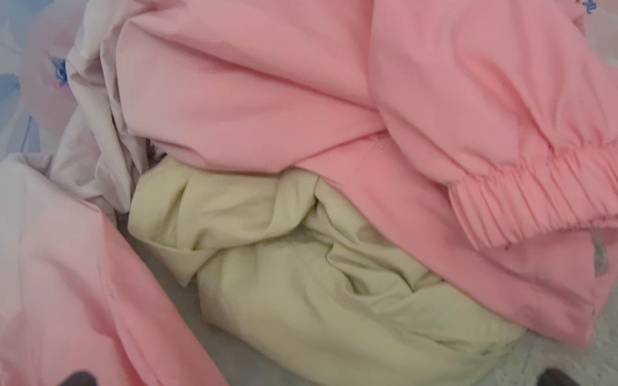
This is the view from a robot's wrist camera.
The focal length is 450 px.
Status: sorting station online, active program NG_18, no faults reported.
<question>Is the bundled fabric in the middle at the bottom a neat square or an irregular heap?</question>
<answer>It is an irregular, crumpled heap.</answer>
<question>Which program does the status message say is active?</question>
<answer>NG_18</answer>
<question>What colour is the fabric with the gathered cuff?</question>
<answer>The fabric with the gathered cuff is pink.</answer>
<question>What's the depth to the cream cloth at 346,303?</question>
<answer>About 23.3 cm.</answer>
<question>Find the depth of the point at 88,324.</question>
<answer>About 22.5 cm.</answer>
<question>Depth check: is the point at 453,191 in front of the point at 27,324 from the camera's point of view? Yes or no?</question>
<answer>Yes.</answer>
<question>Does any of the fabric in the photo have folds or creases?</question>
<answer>Yes, the fabric has plenty of folds and creases.</answer>
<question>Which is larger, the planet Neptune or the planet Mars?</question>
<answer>Neptune</answer>
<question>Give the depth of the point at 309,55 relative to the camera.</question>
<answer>About 24.4 cm.</answer>
